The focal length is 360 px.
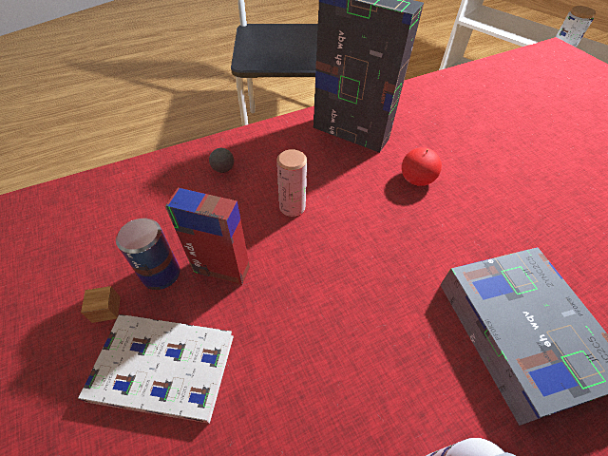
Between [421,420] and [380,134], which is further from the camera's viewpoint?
[380,134]

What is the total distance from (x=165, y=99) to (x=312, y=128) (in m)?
1.51

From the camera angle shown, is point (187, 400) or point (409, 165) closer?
point (187, 400)

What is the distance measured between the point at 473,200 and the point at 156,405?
687 millimetres

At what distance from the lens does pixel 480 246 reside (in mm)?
691

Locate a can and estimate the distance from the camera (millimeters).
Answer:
(292, 181), 645 millimeters

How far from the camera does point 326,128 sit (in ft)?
2.89

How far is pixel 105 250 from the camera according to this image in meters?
0.67

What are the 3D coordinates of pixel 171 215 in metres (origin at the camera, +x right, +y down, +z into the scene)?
(-0.189, -0.018, 0.515)

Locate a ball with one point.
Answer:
(221, 160)

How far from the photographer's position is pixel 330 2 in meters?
0.67

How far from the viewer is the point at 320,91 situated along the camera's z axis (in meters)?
0.81

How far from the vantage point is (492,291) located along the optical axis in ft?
1.87

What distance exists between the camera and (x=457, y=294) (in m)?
0.59

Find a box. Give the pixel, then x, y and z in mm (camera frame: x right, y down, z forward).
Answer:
[530, 332], at (330, 153, 528)

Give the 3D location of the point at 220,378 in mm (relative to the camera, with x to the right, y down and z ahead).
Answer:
(-123, 222, 535)

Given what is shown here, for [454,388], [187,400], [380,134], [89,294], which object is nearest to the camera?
[187,400]

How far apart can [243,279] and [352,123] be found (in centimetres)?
44.2

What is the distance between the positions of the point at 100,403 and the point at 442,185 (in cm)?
73.0

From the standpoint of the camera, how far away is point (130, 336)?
55.1 centimetres
